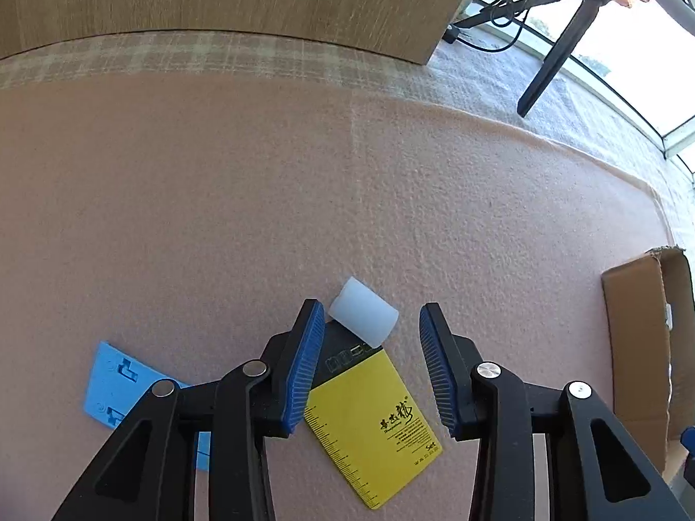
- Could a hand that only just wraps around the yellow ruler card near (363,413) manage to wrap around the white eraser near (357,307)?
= yes
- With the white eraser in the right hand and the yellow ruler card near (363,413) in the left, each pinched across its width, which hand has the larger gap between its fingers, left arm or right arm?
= left arm
